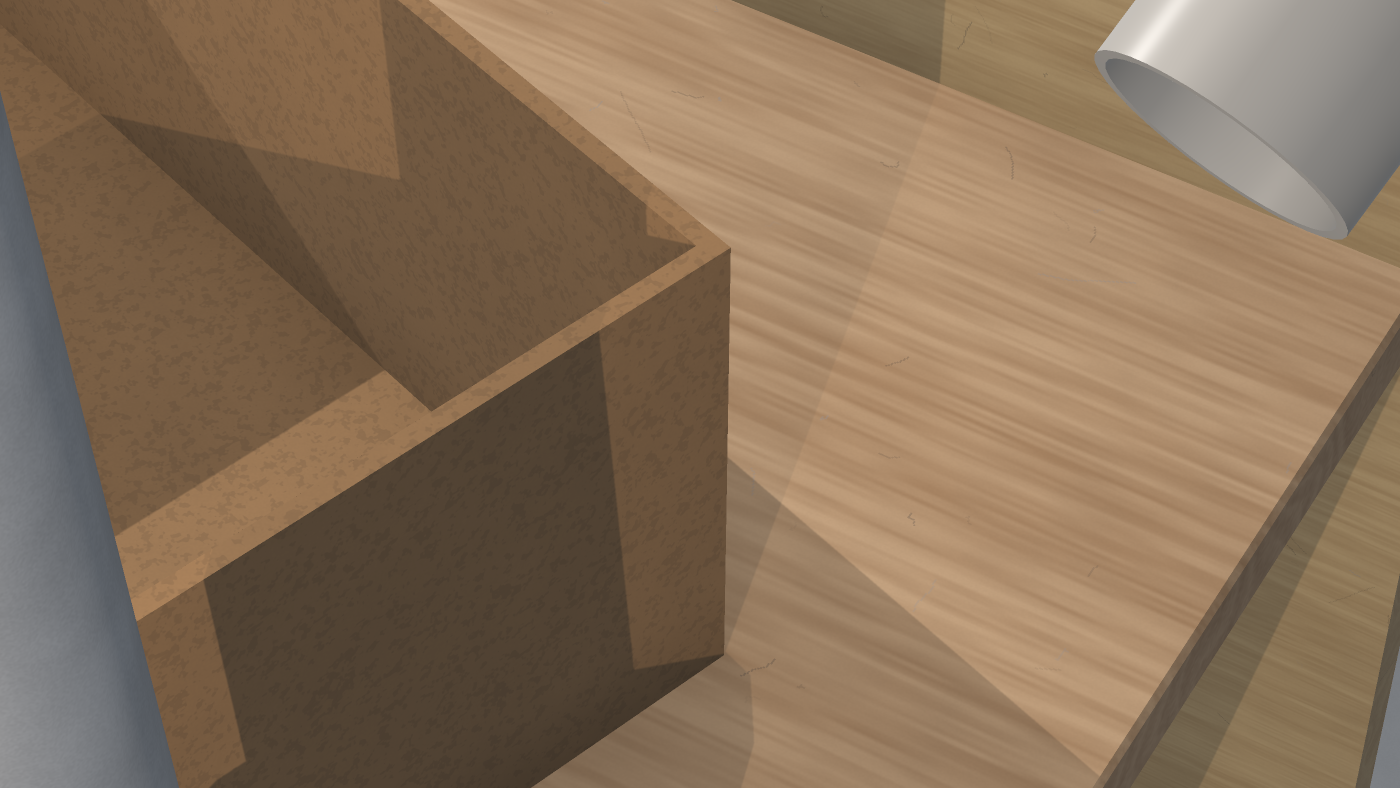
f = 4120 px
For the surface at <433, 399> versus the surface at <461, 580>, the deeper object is the surface at <433, 399>.
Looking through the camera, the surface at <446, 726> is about 1.111 m away.
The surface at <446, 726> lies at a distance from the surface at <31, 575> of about 0.438 m.
